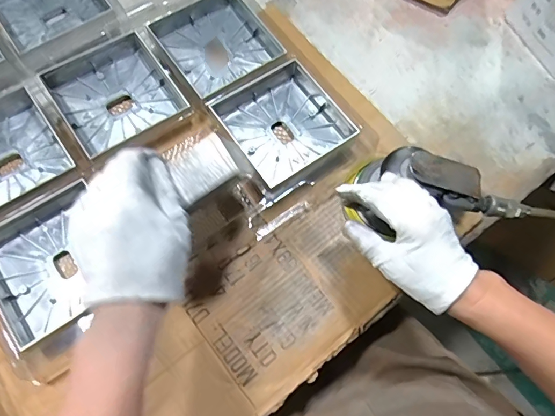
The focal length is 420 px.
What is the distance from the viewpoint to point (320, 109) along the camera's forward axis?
1.823ft

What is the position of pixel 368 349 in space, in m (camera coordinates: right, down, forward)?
(0.115, 0.179, 0.535)

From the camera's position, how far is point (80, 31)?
22.91 inches

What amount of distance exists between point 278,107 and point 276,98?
1.4 cm

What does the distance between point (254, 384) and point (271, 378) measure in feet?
0.060

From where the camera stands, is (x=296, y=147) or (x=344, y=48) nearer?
(x=296, y=147)

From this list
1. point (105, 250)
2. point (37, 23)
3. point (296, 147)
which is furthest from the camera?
point (37, 23)

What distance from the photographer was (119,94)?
0.553 metres

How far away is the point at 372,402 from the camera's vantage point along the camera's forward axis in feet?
1.436

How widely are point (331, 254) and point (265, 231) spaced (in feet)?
0.275

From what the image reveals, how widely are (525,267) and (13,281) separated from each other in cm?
134.9

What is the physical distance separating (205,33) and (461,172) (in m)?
0.391

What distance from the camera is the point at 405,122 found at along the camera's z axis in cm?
58.4

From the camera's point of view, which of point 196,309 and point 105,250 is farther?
point 196,309

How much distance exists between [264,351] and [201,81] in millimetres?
357

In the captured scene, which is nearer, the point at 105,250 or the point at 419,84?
the point at 105,250

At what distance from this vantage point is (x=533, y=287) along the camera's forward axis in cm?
130.9

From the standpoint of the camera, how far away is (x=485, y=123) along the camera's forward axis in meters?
0.592

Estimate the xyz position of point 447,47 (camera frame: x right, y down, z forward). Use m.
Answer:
(0.256, -0.242, 0.639)

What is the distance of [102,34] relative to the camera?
0.573 metres

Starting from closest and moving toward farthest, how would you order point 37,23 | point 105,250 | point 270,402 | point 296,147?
point 105,250, point 270,402, point 296,147, point 37,23

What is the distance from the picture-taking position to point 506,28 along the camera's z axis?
2.154 ft

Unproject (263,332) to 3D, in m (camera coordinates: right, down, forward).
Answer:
(-0.016, 0.137, 0.464)
